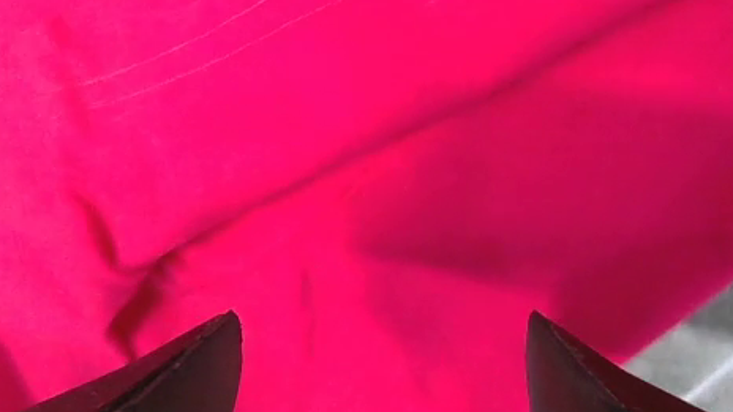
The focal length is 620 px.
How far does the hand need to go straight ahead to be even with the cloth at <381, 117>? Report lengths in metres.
The cloth at <381, 117> is 0.04 m ahead.
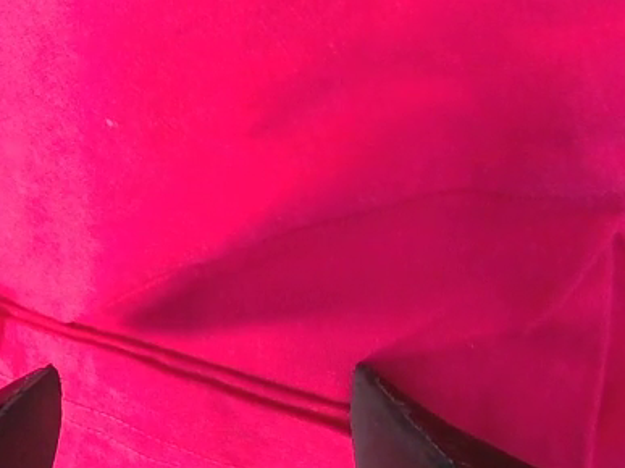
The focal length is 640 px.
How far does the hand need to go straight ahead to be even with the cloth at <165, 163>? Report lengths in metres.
The cloth at <165, 163> is 0.03 m ahead.
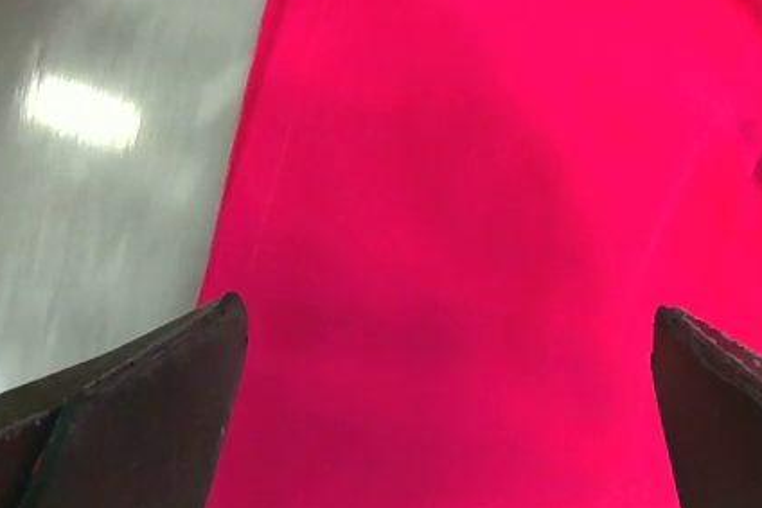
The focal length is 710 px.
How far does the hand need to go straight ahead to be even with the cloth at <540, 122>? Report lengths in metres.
The cloth at <540, 122> is 0.14 m ahead.
